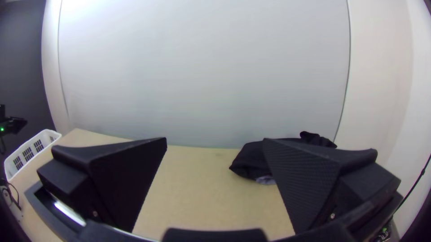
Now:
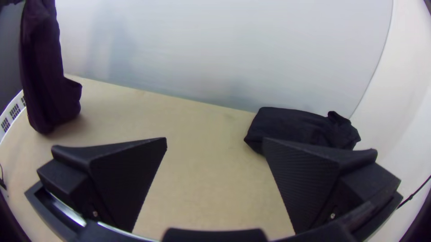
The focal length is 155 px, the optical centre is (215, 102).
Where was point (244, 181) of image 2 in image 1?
[233, 199]
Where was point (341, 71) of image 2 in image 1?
[313, 95]
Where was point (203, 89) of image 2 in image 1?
[198, 137]
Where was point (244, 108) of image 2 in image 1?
[235, 148]
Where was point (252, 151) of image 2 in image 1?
[238, 177]
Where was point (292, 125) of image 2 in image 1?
hidden
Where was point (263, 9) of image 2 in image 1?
[232, 63]
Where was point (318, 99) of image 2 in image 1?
[299, 125]
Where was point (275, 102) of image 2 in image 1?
[261, 137]
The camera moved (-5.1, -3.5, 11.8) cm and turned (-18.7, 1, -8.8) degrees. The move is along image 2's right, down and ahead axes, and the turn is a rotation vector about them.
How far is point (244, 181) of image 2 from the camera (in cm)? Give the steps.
Match in image 1: (233, 199)
Lens distortion: too large to triangulate
Depth ~ 29.0 cm
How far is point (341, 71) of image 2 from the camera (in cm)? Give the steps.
Match in image 1: (313, 95)
Lens distortion: too large to triangulate
Depth ~ 44.3 cm
